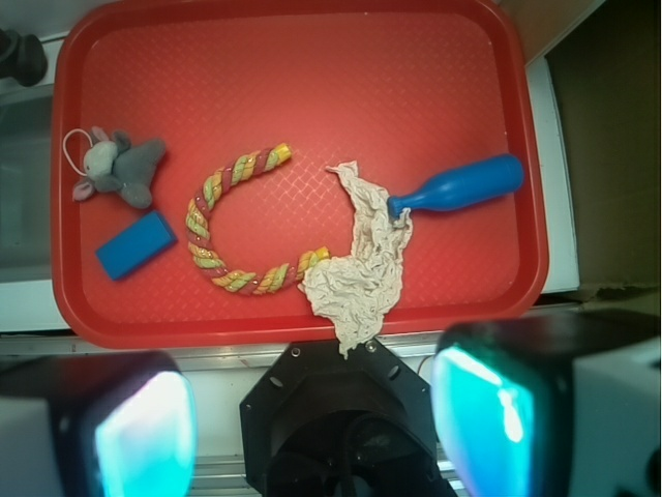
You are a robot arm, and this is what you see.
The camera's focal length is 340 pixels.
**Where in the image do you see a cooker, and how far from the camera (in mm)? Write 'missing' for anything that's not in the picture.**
missing

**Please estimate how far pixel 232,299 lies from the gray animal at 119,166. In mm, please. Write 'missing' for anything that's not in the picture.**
136 millimetres.

